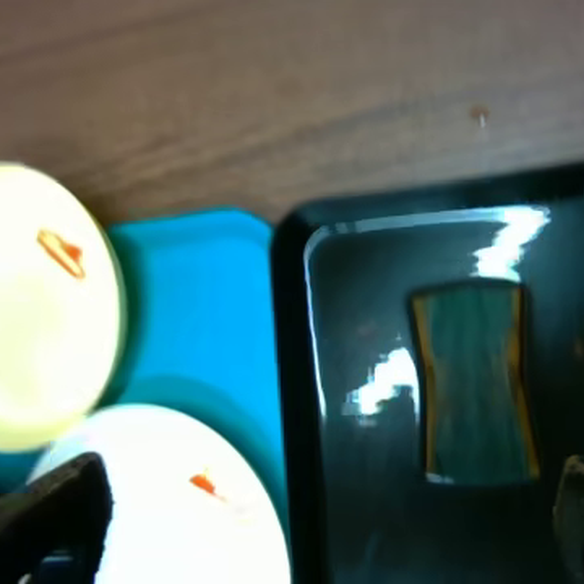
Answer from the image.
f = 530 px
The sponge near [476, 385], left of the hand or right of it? right
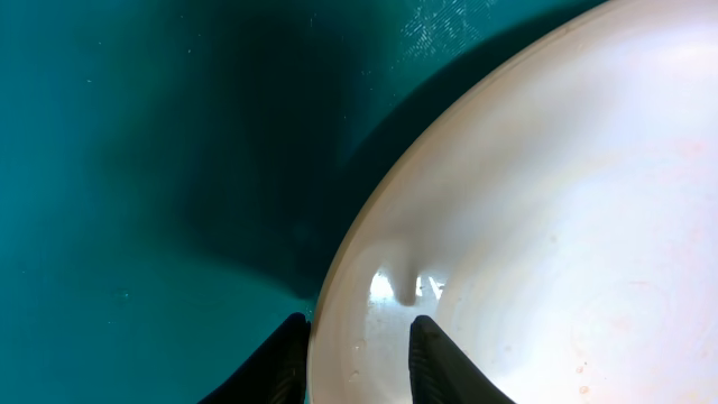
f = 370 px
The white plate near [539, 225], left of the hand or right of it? right
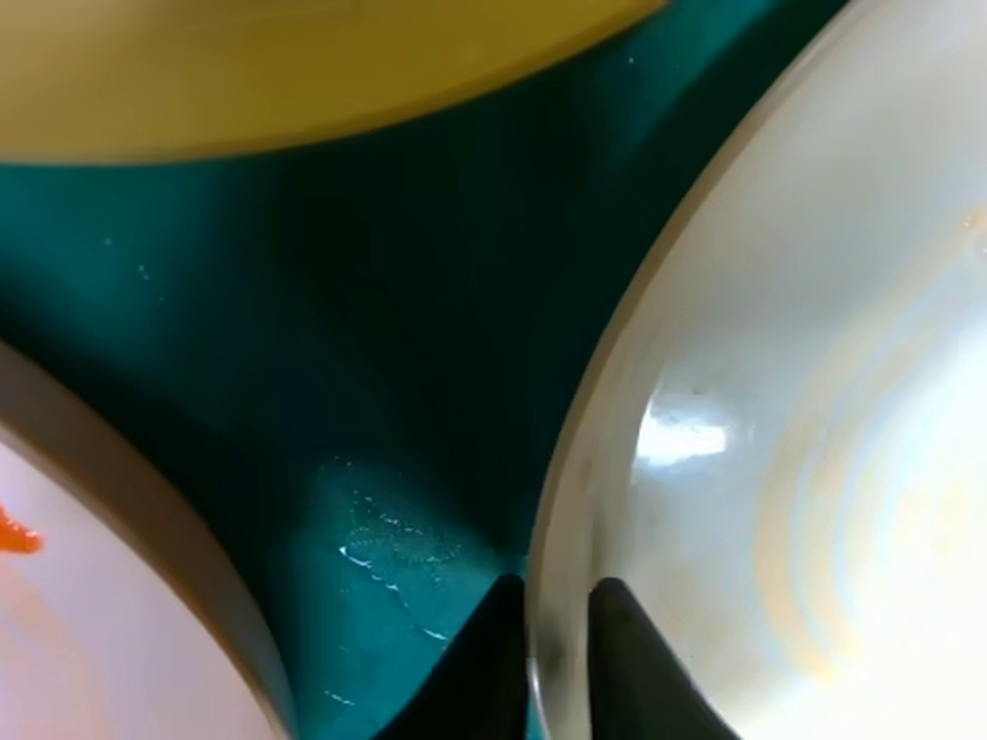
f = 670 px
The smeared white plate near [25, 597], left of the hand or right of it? left
